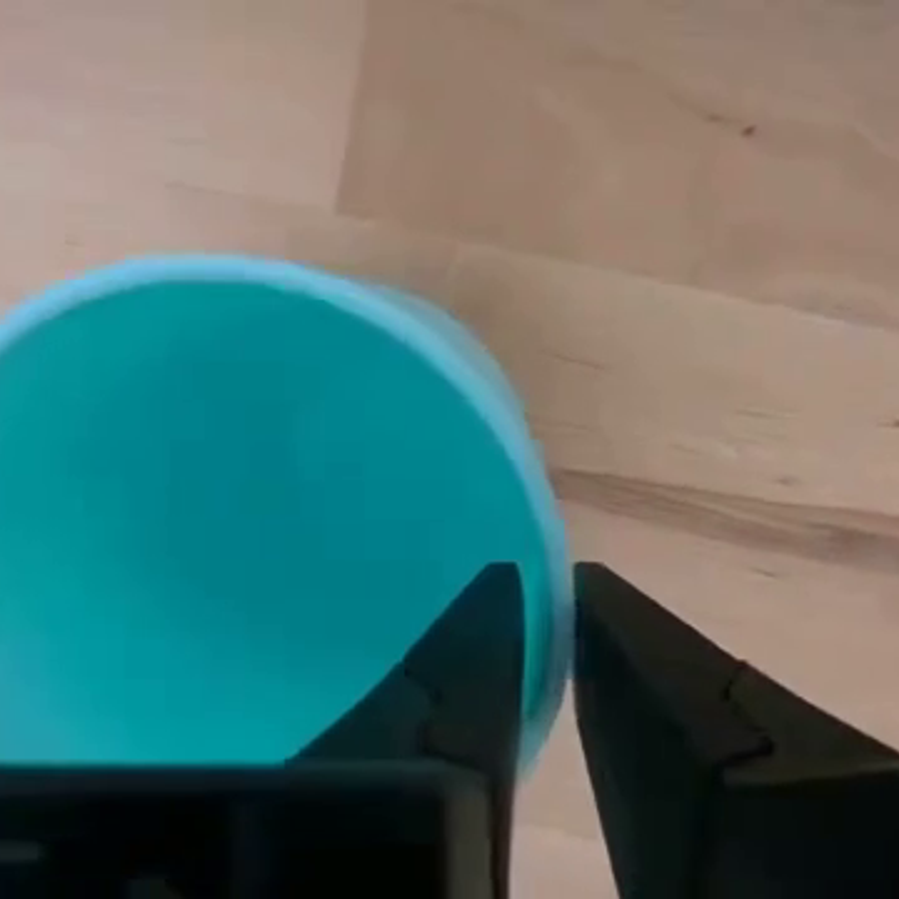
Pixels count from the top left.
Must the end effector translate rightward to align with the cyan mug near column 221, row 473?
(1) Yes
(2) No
(2)
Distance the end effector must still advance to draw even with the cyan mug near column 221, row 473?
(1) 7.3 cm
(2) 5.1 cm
(2)
